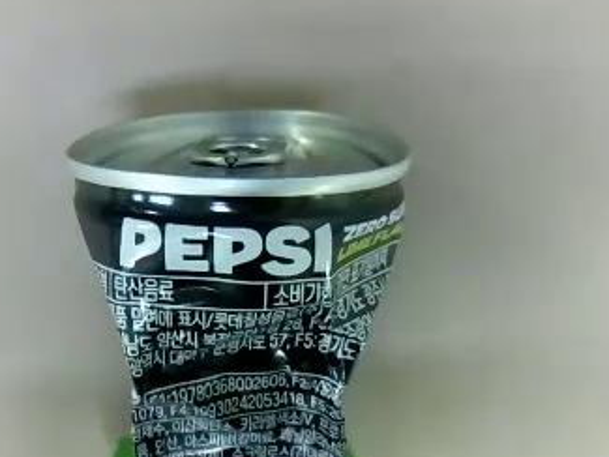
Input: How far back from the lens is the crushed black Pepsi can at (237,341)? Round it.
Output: 11 centimetres
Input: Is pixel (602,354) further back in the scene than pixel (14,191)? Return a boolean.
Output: true
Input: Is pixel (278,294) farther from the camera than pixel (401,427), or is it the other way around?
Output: pixel (401,427)
